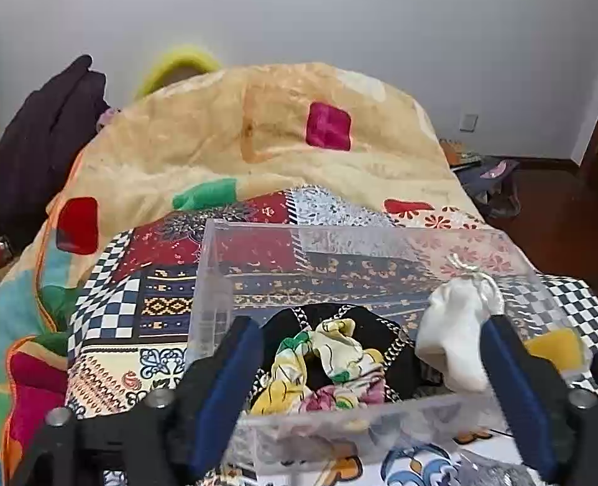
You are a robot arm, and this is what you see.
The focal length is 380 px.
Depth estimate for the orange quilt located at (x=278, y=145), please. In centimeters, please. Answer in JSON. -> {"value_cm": 63.8}
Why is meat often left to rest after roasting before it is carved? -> Resting lets the juices settle back through the meat, so less is lost when it is cut.
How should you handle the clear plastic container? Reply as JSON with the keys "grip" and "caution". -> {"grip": "hold it gently by its rigid walls", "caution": "keep it level so the contents don't spill, and don't squeeze hard enough to crack the plastic"}
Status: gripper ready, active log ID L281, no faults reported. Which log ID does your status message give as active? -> The active log ID is L281.
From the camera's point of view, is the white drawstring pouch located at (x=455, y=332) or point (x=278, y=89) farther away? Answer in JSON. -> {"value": "point (x=278, y=89)"}
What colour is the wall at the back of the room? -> Pale grey
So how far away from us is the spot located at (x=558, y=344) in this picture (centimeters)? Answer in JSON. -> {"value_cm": 19.8}
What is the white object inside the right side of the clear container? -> It is a small white pouch with a drawstring tied at the top.
